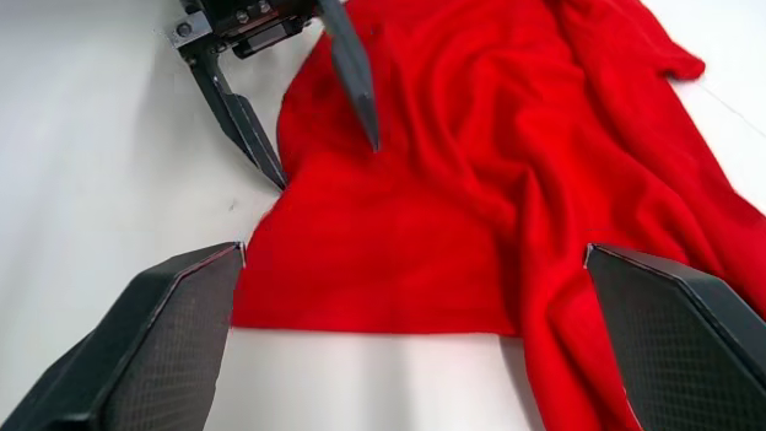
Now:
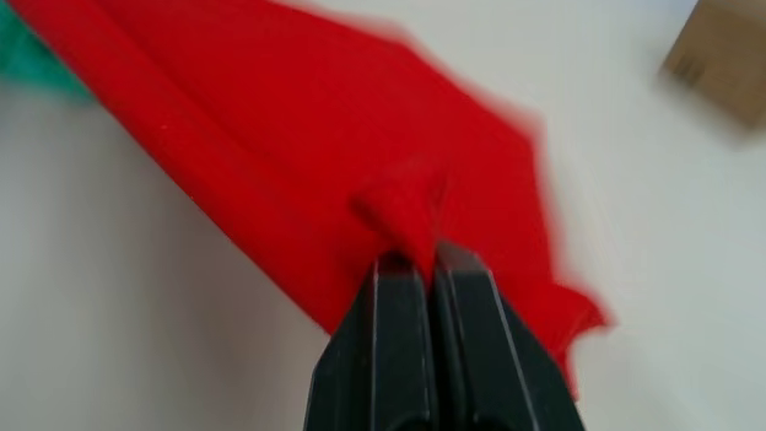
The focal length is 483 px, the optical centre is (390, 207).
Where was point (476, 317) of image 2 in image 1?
on the gripper
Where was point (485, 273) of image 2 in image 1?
on the gripper
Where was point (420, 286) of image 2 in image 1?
on the gripper
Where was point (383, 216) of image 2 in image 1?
moved
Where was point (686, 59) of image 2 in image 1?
out of view
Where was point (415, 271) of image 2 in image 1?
on the gripper
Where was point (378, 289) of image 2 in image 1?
on the gripper
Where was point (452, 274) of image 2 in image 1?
on the gripper
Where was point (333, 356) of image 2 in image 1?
on the gripper
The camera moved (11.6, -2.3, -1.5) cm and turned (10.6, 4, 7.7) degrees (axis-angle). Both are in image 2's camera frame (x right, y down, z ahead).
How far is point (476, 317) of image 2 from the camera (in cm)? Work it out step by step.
In image 1: it moves with the camera, so can't triangulate
Depth ~ 6.5 cm
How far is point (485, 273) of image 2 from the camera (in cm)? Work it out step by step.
In image 1: it moves with the camera, so can't triangulate
Depth ~ 7.3 cm
